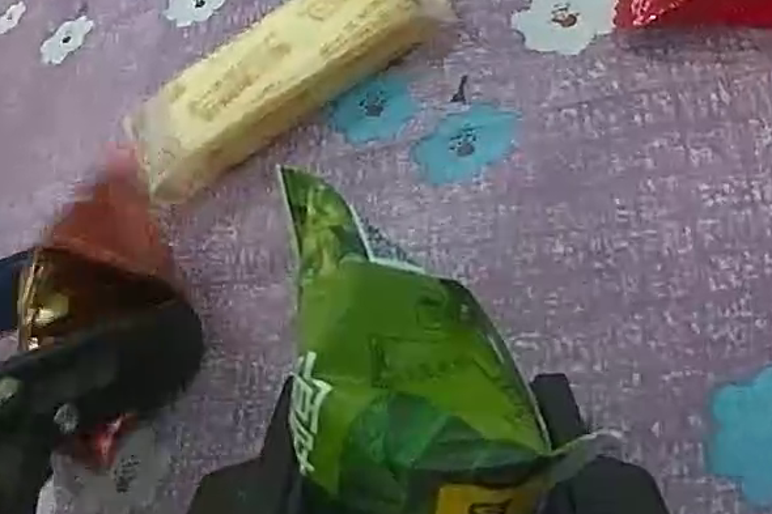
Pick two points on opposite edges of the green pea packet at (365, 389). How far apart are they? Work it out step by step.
True span: about 3.0 cm
Opposite edges: (297, 460), (465, 287)
Span in pixels = sqrt((465 - 297)^2 + (460 - 287)^2) = 241 px
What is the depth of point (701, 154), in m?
0.142
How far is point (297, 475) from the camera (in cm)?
9.4
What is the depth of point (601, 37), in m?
0.168
